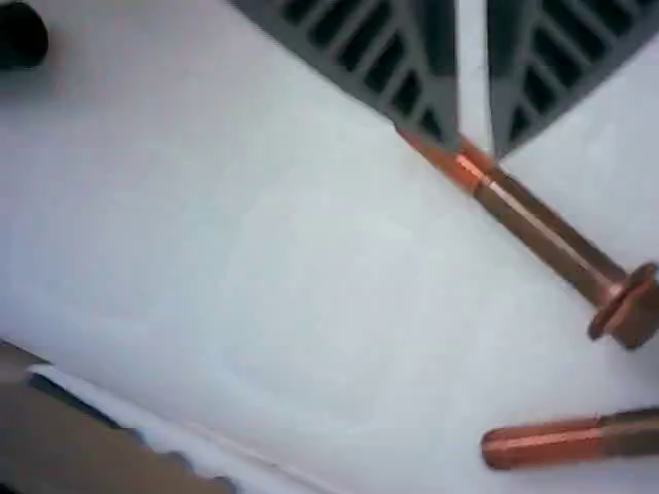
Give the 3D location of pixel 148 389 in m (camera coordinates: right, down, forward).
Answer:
(-0.081, 0.064, 0.210)

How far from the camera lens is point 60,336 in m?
0.201

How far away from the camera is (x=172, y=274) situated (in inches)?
8.40

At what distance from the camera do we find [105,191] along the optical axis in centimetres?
20.7

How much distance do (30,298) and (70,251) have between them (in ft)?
0.084

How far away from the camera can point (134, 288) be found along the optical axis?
0.209 metres

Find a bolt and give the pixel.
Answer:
[535, 232]

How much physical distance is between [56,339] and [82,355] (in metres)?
0.013

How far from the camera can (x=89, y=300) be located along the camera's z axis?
0.205 m

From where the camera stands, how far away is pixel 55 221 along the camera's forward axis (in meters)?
0.202

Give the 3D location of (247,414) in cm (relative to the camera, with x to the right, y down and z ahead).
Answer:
(-3.8, 7.9, 22.0)

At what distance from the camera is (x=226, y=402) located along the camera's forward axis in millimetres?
218

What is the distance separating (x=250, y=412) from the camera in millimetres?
221
